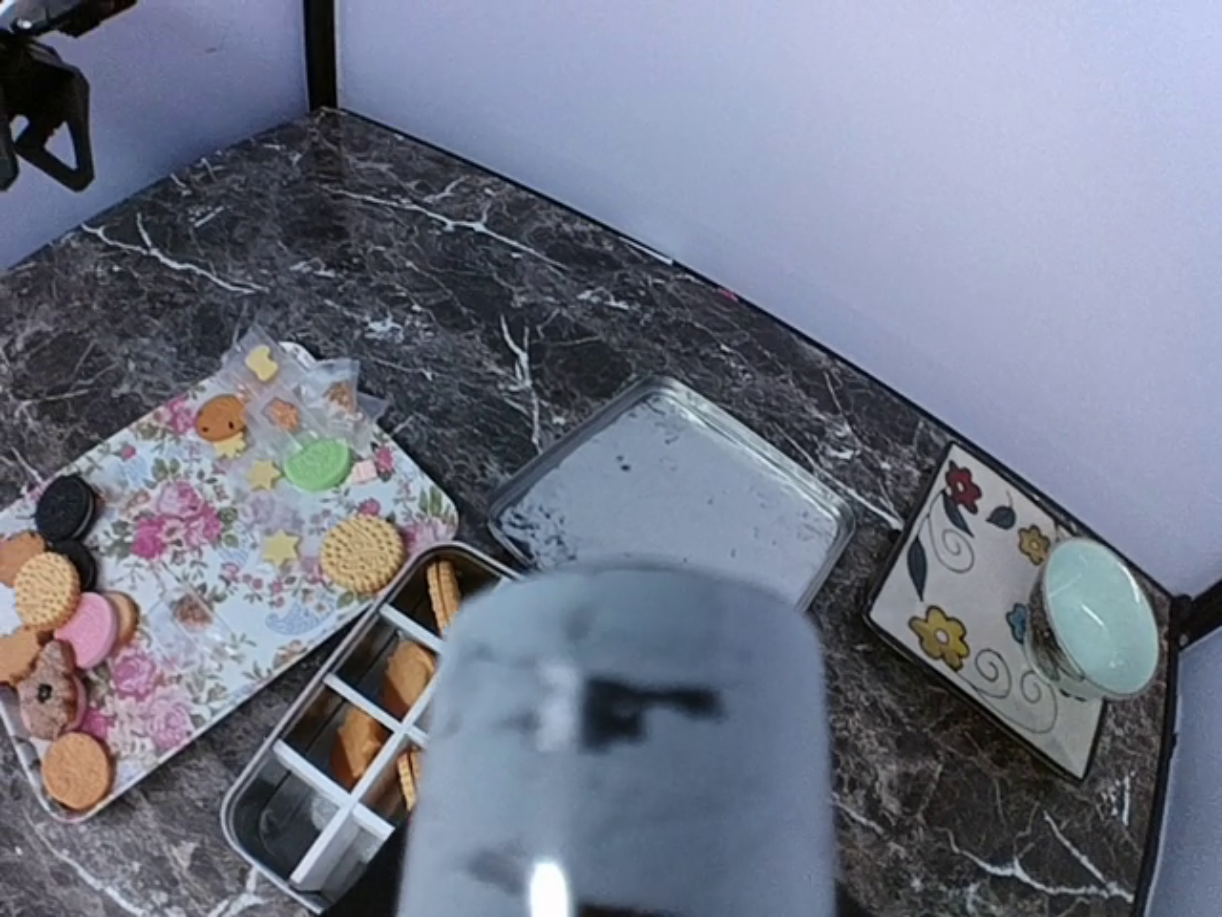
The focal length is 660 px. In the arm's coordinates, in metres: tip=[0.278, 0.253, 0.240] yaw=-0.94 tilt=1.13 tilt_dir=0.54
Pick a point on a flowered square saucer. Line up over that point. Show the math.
Flowered square saucer: at (957, 583)
Going straight down, the gripper lands at: (506, 867)
Offset right in the picture ≈ 0.299 m
Offset up in the picture ≈ 0.168 m
Picture right, in the arm's axes = (cos(yaw), sin(yaw)) = (cos(-0.94), sin(-0.94)) = (0.590, -0.808)
Picture up, in the arm's axes = (-sin(yaw), cos(yaw)) = (0.808, 0.590)
Move = offset right * picture right + offset up * picture up = 0.299 * (0.590, -0.808) + 0.168 * (0.808, 0.590) = (0.312, -0.142) m
New position = tip + move = (0.278, 0.253) + (0.312, -0.142) = (0.590, 0.111) m
Length of the move = sqrt(0.312^2 + (-0.142)^2) = 0.343 m
Lined up to begin with (within 0.02 m)? 0.343 >= 0.02, so no
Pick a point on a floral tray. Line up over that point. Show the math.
Floral tray: at (176, 539)
Going straight down, the gripper lands at: (506, 867)
Offset right in the picture ≈ -0.212 m
Offset up in the picture ≈ 0.157 m
Picture right, in the arm's axes = (cos(yaw), sin(yaw)) = (cos(-0.94), sin(-0.94)) = (0.590, -0.808)
Picture up, in the arm's axes = (-sin(yaw), cos(yaw)) = (0.808, 0.590)
Move = offset right * picture right + offset up * picture up = -0.212 * (0.590, -0.808) + 0.157 * (0.808, 0.590) = (0.002, 0.264) m
New position = tip + move = (0.278, 0.253) + (0.002, 0.264) = (0.280, 0.517) m
Length of the move = sqrt(0.002^2 + 0.264^2) = 0.264 m
Lined up to begin with (within 0.02 m)? 0.264 >= 0.02, so no
